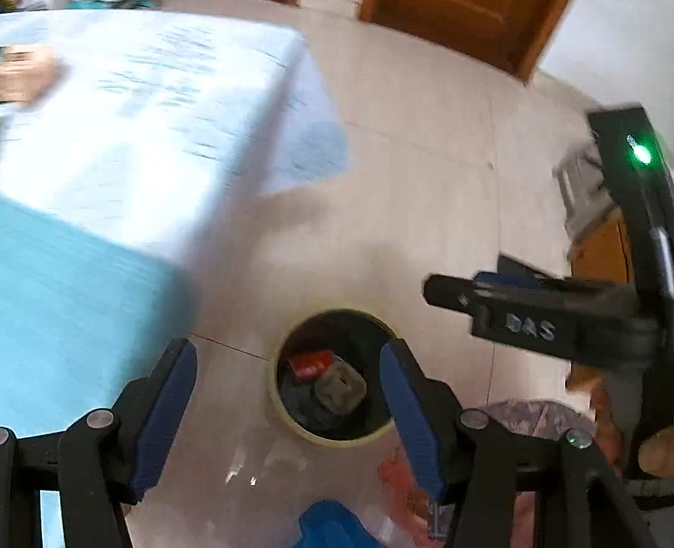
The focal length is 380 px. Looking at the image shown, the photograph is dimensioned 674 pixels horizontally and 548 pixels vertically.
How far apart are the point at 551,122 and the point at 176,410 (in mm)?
1979

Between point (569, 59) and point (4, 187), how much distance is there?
2271 mm

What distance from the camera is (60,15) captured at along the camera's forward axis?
27.0 centimetres

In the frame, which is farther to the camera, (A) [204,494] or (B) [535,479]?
(A) [204,494]

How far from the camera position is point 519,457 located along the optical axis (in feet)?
0.244

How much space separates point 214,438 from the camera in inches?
28.99

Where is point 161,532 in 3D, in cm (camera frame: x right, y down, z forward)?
(-35.4, 57.3, 61.8)

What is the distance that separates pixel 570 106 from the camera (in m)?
1.675

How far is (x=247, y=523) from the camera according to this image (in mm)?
671

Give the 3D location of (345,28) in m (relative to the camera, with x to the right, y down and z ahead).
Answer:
(0.072, -1.141, 1.512)

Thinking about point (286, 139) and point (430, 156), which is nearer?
point (286, 139)

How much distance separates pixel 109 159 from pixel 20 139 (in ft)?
0.308

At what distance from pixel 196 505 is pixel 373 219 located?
856 millimetres

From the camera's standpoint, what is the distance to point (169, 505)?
2.134 ft

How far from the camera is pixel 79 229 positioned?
0.180 meters

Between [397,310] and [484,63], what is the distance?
1.478 metres

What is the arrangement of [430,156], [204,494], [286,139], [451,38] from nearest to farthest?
[286,139], [204,494], [430,156], [451,38]

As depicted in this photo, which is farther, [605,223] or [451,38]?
[451,38]

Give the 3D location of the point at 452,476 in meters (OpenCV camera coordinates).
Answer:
(0.026, 0.044, 0.071)

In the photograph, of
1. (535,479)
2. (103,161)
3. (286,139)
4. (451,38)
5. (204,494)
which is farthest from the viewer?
(451,38)

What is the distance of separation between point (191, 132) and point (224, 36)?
12.9cm

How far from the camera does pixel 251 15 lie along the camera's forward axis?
1434 mm

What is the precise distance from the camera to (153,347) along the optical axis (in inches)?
6.68
